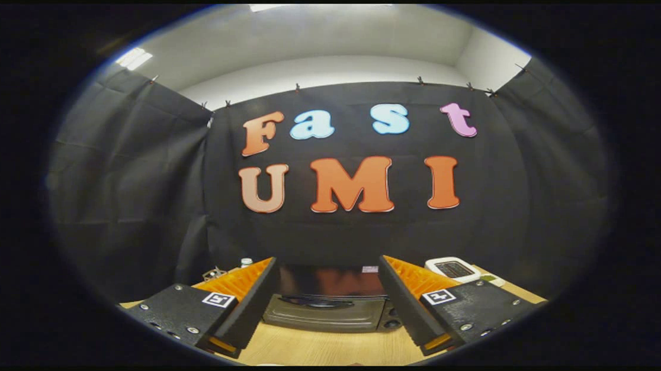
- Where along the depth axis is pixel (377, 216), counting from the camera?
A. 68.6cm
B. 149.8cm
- A
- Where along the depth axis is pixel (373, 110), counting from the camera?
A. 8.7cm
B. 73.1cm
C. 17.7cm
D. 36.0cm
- B
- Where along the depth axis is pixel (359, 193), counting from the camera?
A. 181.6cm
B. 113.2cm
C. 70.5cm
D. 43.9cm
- C
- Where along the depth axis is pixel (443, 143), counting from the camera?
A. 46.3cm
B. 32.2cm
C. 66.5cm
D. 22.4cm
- C
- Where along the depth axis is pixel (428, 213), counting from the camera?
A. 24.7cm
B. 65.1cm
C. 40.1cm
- B
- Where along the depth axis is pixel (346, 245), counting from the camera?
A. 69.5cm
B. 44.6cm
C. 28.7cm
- A
